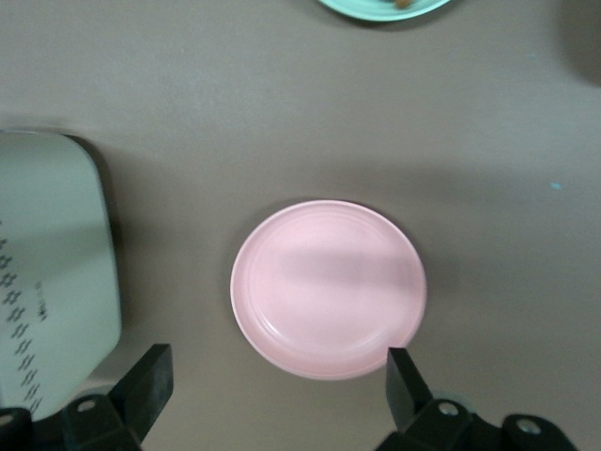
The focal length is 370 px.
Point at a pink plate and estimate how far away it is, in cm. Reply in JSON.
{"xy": [329, 287], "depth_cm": 39.1}
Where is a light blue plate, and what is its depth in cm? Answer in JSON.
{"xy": [380, 14], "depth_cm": 31.6}
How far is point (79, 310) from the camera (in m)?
0.324
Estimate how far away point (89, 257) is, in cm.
33.8
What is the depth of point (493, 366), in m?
0.407
